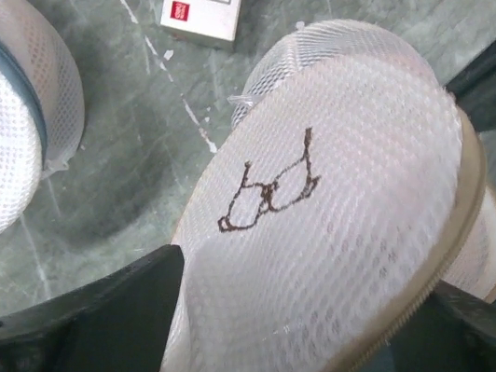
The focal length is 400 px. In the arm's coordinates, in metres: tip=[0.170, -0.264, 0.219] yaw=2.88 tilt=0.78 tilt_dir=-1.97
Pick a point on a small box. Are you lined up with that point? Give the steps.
Small box: at (202, 2)
Where the gripper would land if it went straight down: (279, 252)
Offset right in the picture ≈ -0.043 m
Offset up in the picture ≈ 0.150 m
Picture right, in the arm's axes = (cos(yaw), sin(yaw)) = (cos(2.88), sin(2.88)) = (-0.966, 0.259)
Picture up, in the arm's axes = (-sin(yaw), cos(yaw)) = (-0.259, -0.966)
Move = offset right * picture right + offset up * picture up = -0.043 * (-0.966, 0.259) + 0.150 * (-0.259, -0.966) = (0.003, -0.156) m
Goal = tip + move = (0.170, -0.264) + (0.003, -0.156) = (0.173, -0.420) m
Length of the move = sqrt(0.003^2 + (-0.156)^2) = 0.156 m
Lined up (within 0.02 m)? 0.156 >= 0.02, so no
